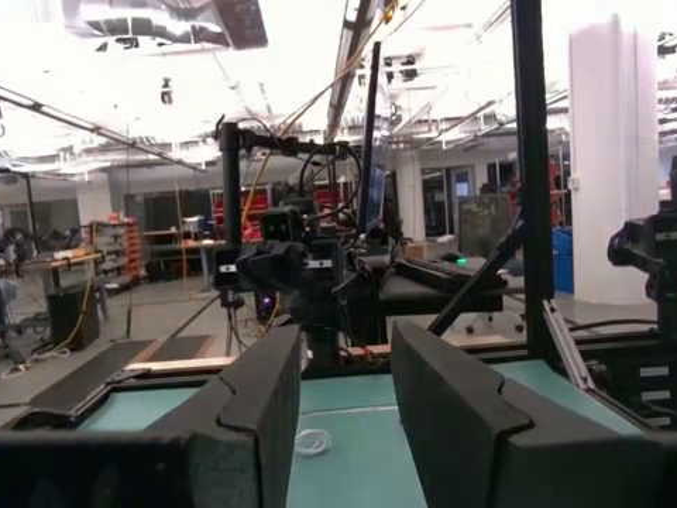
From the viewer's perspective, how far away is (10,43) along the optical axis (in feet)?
10.669

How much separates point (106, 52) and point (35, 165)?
1.671m

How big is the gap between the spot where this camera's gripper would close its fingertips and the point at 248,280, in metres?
0.505

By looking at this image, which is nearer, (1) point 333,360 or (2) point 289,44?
(1) point 333,360

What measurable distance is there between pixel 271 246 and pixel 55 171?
4.970 metres

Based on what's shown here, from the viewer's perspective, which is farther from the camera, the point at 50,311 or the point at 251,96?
the point at 251,96

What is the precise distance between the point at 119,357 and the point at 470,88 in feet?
12.471

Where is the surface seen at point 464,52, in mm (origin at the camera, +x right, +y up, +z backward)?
(1116, 1790, -4153)

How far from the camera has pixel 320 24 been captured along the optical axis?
3579 millimetres

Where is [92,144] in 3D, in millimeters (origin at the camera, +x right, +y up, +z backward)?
(-2544, 1131, -4534)

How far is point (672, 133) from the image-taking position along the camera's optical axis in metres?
4.287

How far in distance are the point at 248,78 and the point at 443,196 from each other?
2.206 m

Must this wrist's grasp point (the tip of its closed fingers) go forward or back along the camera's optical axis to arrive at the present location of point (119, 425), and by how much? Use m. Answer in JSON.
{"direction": "forward", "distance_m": 0.446}

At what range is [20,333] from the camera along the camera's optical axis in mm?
3640

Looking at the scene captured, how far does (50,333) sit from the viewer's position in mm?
3560

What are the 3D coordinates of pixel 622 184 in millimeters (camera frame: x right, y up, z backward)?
(2022, 498, -3393)

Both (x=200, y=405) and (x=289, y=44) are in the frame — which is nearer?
(x=200, y=405)

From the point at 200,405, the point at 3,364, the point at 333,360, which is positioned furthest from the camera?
the point at 3,364

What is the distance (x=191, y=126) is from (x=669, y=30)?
13.851 ft

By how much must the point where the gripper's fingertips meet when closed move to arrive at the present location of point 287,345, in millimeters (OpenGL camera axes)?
(-12, 2, 21)

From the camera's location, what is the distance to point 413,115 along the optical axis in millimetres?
4430

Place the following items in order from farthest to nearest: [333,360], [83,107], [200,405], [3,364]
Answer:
[83,107] > [3,364] > [333,360] > [200,405]

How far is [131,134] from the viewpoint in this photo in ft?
14.925

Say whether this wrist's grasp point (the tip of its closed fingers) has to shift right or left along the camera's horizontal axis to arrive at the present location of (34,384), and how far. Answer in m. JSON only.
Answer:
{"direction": "left", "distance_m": 1.864}

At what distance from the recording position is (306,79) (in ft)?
14.692

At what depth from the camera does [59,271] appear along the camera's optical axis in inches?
159.37

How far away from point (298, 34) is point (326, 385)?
363.2 centimetres
